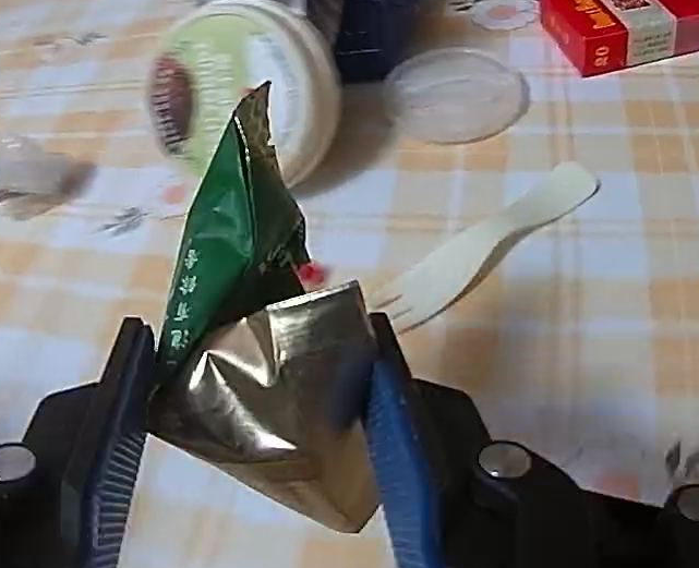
Query: I need to know: is the plastic fork seen at x=484, y=249 over 600 mm from the camera? Return a boolean.
Result: False
Query: I need to know: is the spot at x=384, y=137 over 200 mm from the camera? Return a boolean.
Result: True
Query: I need to know: is the spot at x=614, y=121 over 200 mm from the camera? Return a boolean.
Result: True
